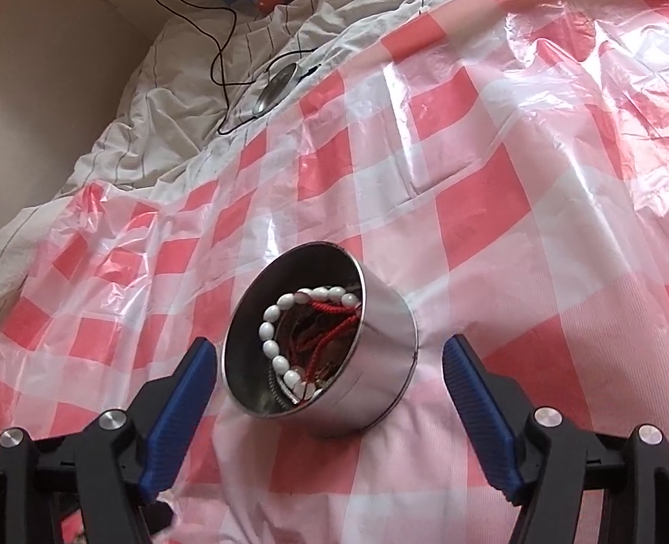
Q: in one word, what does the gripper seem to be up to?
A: grasping
Q: In this picture, how far from the camera is the round steel tin located at (364, 377)?
A: about 6.4 in
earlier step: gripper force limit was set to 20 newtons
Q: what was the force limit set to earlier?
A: 20 newtons
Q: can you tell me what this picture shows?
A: a gripper with blue-padded fingers is open around a tilted metal tin holding white beads and red cord, on a shiny red and white checked sheet.
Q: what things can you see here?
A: there's a round metal tin with white beads and red cord in it, a red and white checked plastic sheet, pale striped bedding, a dark cable, a silvery disc and two gripper fingers.
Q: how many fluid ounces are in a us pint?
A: 16 fluid ounces
